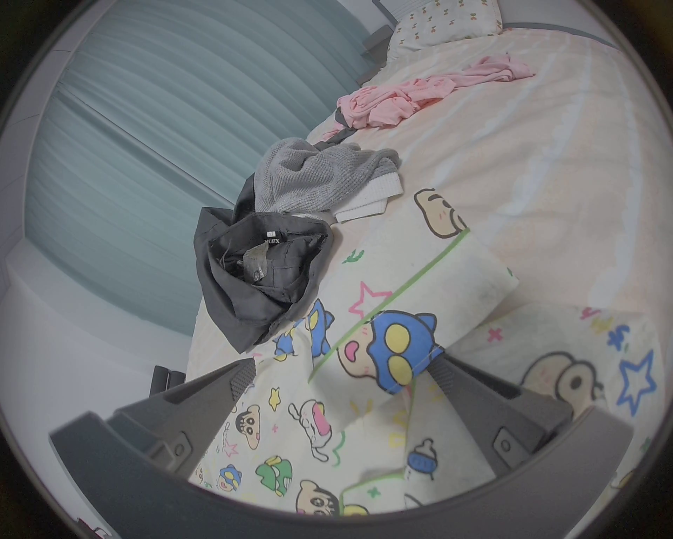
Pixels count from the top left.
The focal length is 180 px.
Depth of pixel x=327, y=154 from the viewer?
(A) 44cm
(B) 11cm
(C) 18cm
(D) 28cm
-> C
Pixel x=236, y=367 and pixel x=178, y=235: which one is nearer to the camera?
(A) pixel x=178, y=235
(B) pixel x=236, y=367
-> B
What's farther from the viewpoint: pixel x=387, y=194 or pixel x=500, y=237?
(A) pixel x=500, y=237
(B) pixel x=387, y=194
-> B
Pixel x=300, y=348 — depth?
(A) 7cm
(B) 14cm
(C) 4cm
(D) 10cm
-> B
